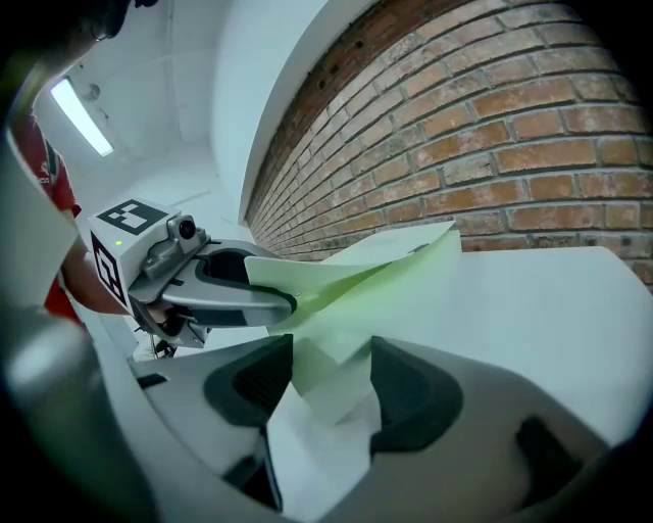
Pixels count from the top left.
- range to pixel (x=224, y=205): 221cm
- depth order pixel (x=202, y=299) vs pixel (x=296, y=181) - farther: pixel (x=296, y=181)
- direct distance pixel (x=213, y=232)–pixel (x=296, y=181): 218cm
